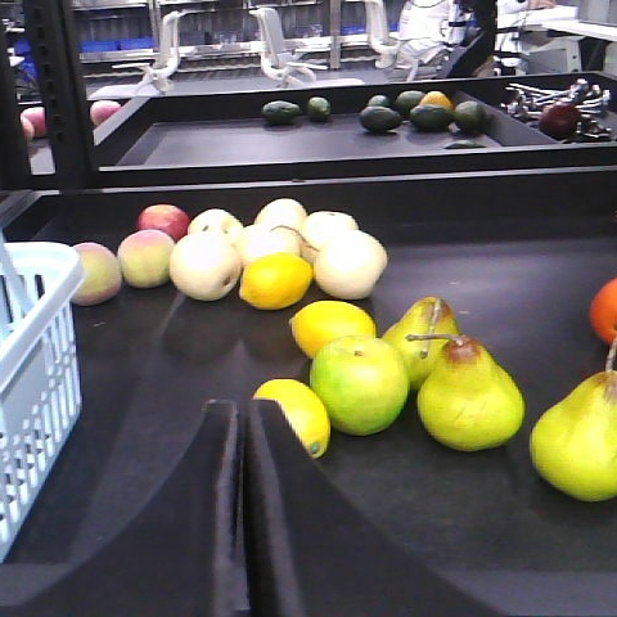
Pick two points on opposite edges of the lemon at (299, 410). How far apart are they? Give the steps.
True size ≈ 6.9 cm
Edges: (269, 380), (328, 439)
Size in pixels = sqrt((328 - 269)^2 + (439 - 380)^2) = 83 px
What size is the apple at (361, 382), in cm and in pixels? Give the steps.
True size ≈ 8.3 cm
Edges: (337, 339), (386, 427)
Size in pixels = sqrt((386 - 337)^2 + (427 - 339)^2) = 101 px
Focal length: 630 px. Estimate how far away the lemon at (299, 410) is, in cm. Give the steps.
Distance = focal length * true size / size in pixels = 630 * 6.9 / 83 = 52.4 cm
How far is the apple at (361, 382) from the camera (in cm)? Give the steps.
Distance = focal length * true size / size in pixels = 630 * 8.3 / 101 = 51.8 cm
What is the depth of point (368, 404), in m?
0.495
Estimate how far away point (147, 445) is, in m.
0.540
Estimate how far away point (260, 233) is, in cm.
79.3
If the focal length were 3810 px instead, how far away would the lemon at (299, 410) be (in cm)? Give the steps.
Distance = focal length * true size / size in pixels = 3810 * 6.9 / 83 = 316.7 cm
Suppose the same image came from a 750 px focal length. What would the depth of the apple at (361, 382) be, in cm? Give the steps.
Distance = focal length * true size / size in pixels = 750 * 8.3 / 101 = 61.6 cm
